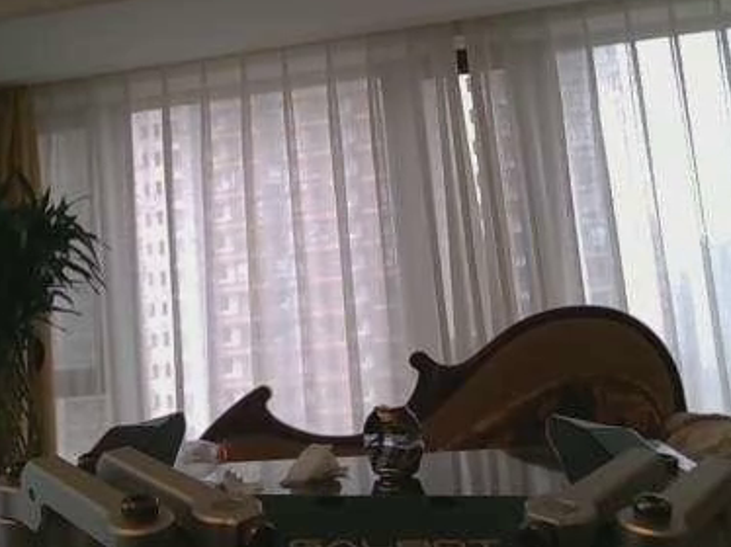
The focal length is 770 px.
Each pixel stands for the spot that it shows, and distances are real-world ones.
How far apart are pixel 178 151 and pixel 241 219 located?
0.434 m

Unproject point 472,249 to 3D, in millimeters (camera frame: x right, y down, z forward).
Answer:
(430, -101, 3141)

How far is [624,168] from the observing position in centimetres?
309.3

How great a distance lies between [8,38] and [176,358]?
1.438 meters

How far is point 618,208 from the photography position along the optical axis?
3.083m

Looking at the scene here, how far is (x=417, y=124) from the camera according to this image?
321.6 centimetres

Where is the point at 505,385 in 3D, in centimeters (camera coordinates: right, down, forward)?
(43.7, 35.3, 244.4)

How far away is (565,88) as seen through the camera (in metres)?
3.159

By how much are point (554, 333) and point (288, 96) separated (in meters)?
1.573

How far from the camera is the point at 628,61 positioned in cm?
312.8

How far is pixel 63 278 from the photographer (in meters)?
2.851

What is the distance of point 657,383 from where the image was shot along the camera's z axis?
237.0cm

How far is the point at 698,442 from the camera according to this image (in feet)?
6.050

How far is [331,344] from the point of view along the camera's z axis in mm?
3180

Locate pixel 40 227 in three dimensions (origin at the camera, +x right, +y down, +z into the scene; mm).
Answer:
(-1154, -163, 2655)

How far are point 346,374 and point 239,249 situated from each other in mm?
704

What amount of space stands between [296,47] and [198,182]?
28.73 inches

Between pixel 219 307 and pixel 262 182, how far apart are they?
22.39 inches
